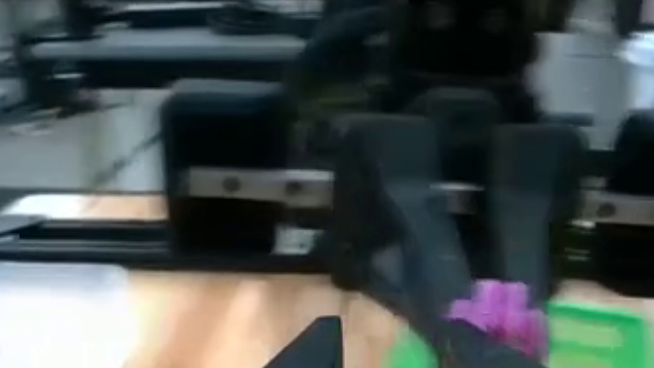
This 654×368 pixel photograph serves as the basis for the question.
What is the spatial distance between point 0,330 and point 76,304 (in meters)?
0.062

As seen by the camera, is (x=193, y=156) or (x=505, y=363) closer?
(x=505, y=363)

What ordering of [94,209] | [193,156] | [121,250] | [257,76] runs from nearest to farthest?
1. [193,156]
2. [121,250]
3. [94,209]
4. [257,76]

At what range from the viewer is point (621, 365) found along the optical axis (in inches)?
16.23

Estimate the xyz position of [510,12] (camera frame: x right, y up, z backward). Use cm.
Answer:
(5.7, 5.3, -19.9)

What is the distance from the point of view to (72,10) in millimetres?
953

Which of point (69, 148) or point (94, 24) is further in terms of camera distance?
point (69, 148)

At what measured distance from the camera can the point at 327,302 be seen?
535mm

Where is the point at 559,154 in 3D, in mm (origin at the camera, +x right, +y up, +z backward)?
(67, 8, -182)

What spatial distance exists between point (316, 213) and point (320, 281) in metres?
0.365

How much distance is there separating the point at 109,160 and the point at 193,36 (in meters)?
2.624

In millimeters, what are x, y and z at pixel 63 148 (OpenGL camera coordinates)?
(-1496, 193, -3614)

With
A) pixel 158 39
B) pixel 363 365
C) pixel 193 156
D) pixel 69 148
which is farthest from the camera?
pixel 69 148

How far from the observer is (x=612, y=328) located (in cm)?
41.5

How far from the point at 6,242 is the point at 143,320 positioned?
0.657ft

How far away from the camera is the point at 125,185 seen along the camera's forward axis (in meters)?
3.058

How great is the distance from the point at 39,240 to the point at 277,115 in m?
0.505

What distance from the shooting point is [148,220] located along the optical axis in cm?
65.9

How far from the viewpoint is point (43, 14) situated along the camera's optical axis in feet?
15.218

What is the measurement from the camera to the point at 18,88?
4.218 m

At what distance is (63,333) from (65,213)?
23.5 cm

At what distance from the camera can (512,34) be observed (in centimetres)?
20.4
